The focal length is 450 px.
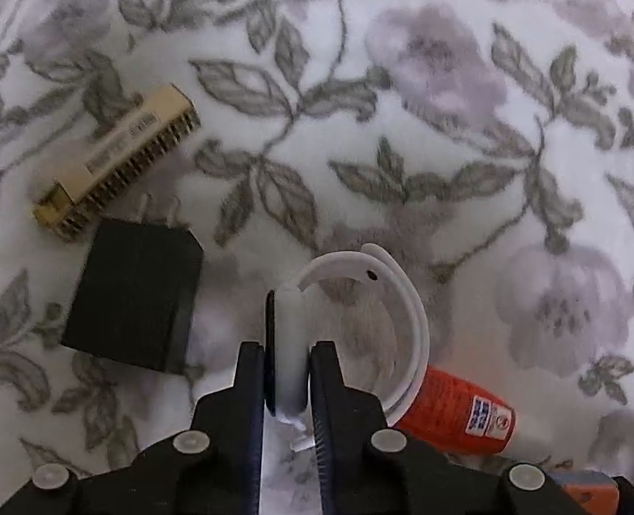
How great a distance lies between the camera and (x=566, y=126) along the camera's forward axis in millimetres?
197

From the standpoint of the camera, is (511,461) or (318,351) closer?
(318,351)

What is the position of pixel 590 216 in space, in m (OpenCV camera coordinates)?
(0.130, -0.018, 0.186)

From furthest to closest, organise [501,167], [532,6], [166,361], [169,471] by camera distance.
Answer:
[532,6] → [501,167] → [166,361] → [169,471]

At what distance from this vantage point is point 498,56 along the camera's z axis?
0.20 metres

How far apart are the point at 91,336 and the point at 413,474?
0.388 ft

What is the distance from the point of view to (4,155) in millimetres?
187

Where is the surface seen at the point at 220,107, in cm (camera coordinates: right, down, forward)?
(-4.3, -6.8, 19.4)

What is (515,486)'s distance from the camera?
0.07 meters

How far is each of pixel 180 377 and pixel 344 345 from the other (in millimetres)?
65

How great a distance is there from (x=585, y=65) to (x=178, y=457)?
0.26 m

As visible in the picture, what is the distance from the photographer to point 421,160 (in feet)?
0.62

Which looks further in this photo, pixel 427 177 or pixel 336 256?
pixel 427 177

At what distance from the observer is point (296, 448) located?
0.16 meters

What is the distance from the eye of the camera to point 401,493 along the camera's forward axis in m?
0.07

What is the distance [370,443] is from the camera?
7.8 cm

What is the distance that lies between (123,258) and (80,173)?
0.05 metres

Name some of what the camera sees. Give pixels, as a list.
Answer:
- white ring [357,316]
